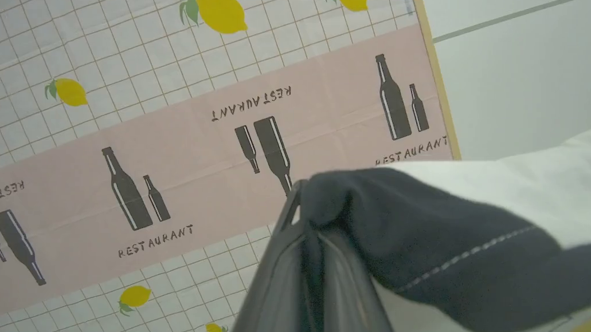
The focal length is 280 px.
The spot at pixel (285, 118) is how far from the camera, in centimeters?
about 59.3 cm

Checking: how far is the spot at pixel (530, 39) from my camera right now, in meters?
about 0.740 m

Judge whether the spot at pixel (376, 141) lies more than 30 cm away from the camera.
yes

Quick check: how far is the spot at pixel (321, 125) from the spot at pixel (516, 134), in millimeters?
about 614 mm

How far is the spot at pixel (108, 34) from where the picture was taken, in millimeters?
about 557 mm

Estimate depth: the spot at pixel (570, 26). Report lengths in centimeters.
about 73.9 cm

